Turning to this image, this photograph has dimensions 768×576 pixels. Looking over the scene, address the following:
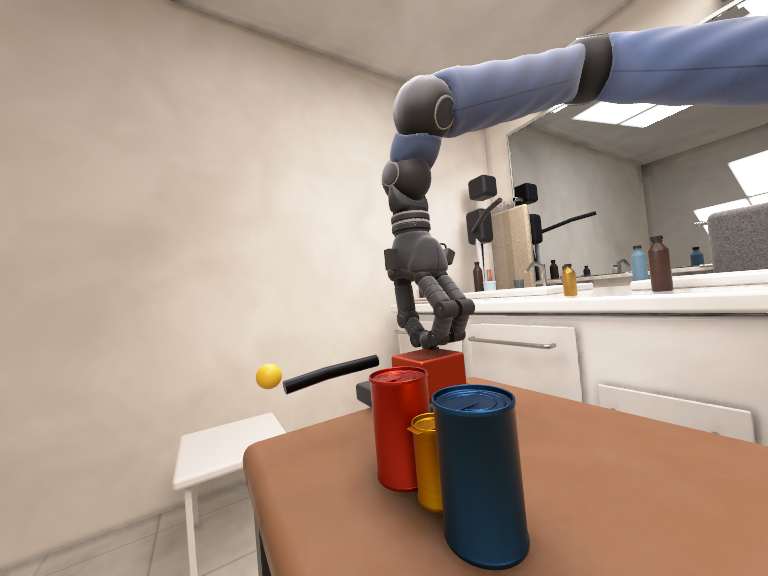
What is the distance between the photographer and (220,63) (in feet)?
5.670

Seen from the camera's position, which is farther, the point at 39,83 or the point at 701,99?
the point at 39,83

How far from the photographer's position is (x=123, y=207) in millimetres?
1461

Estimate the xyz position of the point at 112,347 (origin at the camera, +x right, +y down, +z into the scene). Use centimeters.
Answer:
(-125.8, 27.6, 140.6)

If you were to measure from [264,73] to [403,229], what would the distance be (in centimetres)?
201.3

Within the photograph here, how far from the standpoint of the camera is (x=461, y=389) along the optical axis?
0.743 feet

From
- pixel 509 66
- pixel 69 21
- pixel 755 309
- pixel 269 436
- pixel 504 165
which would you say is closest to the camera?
pixel 509 66

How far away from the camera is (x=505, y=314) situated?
4.183 feet

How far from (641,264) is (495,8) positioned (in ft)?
5.655

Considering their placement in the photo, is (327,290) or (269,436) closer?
(269,436)

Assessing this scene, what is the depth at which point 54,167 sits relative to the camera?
4.422 ft

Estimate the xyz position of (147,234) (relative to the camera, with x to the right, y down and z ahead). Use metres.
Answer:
(-1.171, -0.265, 1.502)

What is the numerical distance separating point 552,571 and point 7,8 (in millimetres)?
2470

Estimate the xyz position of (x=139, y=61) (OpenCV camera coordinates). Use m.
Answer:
(-1.237, -1.146, 1.534)

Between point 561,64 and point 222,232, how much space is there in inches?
65.53

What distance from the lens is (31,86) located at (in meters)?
1.328

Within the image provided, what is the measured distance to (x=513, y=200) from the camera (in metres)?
2.555

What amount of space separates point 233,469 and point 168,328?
82.6 centimetres

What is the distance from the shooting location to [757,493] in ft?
0.698

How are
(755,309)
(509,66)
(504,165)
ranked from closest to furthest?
(509,66)
(755,309)
(504,165)

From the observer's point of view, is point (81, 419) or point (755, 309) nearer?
point (755, 309)

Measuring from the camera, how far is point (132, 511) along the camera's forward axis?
4.599 feet

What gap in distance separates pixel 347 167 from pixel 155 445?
191.4cm
